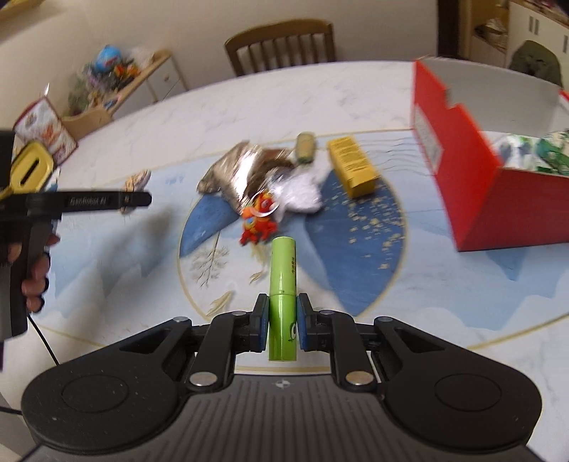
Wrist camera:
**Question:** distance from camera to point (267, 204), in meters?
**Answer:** about 0.257 meters

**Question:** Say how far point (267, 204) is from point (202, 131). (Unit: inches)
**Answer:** about 10.5 inches

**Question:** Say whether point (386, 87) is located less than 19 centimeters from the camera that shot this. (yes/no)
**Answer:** no

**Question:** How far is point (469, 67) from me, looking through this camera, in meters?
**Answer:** about 0.224 meters

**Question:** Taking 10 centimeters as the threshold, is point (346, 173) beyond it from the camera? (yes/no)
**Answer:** yes

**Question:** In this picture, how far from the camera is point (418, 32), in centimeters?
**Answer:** about 84.3 centimeters

